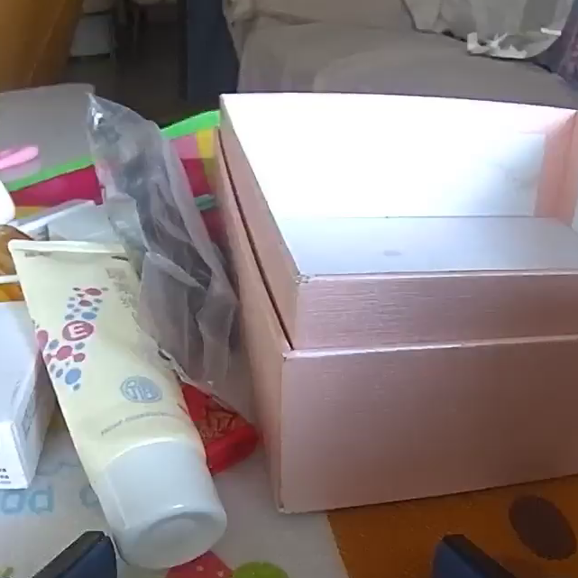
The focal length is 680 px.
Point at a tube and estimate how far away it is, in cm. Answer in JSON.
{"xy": [135, 438], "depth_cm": 16.0}
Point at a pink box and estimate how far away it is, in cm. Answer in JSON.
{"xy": [476, 291], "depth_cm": 14.8}
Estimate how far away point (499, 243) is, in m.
0.32
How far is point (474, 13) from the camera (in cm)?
162.7
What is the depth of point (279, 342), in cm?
15.5
